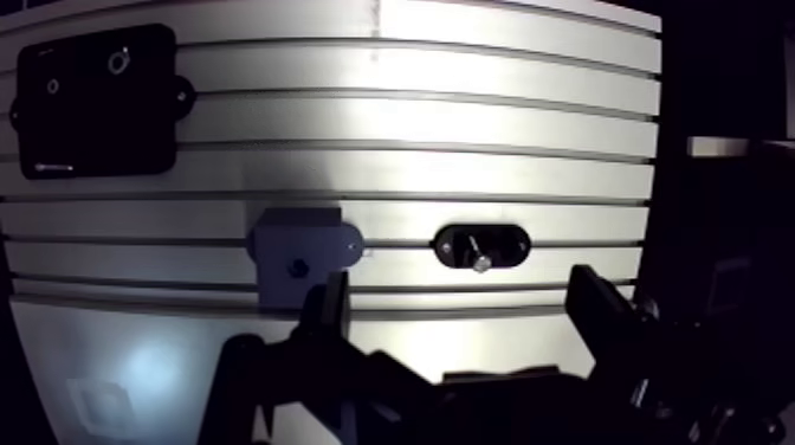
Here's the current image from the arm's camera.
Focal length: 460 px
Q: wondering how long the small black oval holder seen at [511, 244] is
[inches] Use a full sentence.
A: From one end to the other, the small black oval holder seen at [511, 244] is roughly 4 in.
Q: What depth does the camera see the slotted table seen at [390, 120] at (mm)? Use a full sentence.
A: From the lens, the slotted table seen at [390, 120] is about 429 mm away.
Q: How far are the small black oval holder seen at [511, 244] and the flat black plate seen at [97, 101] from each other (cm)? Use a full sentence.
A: As the crow flies, the small black oval holder seen at [511, 244] to the flat black plate seen at [97, 101] is 45 cm.
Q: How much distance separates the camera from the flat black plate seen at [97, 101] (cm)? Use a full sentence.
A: The flat black plate seen at [97, 101] has a depth from the camera of 39 cm.
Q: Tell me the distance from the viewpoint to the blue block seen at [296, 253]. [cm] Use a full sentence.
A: In this image, the depth of the blue block seen at [296, 253] is roughly 39 cm.
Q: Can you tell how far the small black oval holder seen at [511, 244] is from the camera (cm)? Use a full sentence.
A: The distance from the camera to the small black oval holder seen at [511, 244] is 44 cm.
